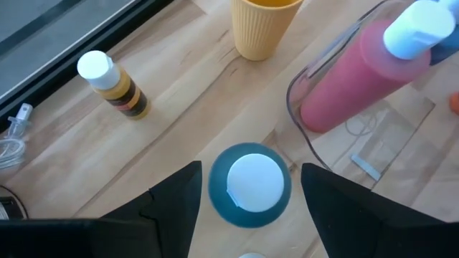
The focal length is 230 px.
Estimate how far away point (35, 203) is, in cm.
25.5
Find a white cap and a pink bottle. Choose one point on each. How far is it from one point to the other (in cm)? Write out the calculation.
White cap: pixel (97, 69), depth ≈ 19.0 cm
Pink bottle: pixel (384, 59), depth ≈ 15.3 cm
Gap in the image plane ≈ 21.3 cm
Depth gap = 19.0 - 15.3 = 3.7 cm
Straight-line distance = √(gap in the image plane² + depth gap²) = √(21.3² + 3.7²) = 21.6 cm
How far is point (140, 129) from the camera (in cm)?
28.0
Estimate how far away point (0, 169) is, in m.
0.24
